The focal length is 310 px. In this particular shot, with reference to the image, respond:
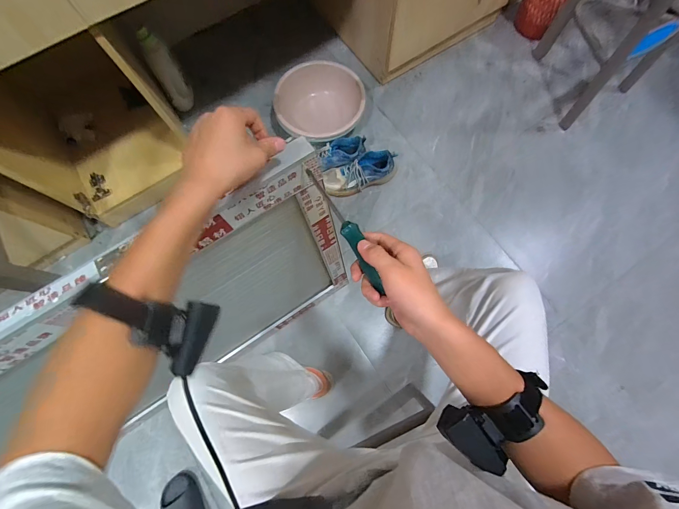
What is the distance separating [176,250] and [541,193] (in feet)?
4.02

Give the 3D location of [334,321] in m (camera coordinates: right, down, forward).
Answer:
(-0.017, 0.212, 0.973)

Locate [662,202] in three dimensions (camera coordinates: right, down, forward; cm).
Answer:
(114.5, -18.5, 109.8)

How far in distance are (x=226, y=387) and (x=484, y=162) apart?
3.634 feet

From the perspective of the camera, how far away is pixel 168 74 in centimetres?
111.8

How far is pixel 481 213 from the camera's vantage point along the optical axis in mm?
1100

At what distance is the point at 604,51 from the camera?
3.755 ft

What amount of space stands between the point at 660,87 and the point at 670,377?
3.382 feet

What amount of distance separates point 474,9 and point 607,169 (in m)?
0.76

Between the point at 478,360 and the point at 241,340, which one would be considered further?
the point at 241,340

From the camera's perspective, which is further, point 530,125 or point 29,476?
point 530,125

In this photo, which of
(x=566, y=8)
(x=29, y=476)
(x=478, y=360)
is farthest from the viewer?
(x=566, y=8)

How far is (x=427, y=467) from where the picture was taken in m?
0.28

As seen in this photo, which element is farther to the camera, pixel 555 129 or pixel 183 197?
pixel 555 129

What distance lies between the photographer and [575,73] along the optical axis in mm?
1245

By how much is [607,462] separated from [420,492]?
18.5cm

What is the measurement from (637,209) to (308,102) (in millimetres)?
1231

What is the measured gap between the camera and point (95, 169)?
1143 millimetres

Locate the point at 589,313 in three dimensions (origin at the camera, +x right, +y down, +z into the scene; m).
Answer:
(0.789, 0.186, 0.979)

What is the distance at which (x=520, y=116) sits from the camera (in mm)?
1183

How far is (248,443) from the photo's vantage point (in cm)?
49.9

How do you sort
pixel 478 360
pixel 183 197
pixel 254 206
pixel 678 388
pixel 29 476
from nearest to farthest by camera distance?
pixel 29 476
pixel 183 197
pixel 478 360
pixel 254 206
pixel 678 388

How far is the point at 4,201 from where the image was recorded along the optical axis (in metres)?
0.86
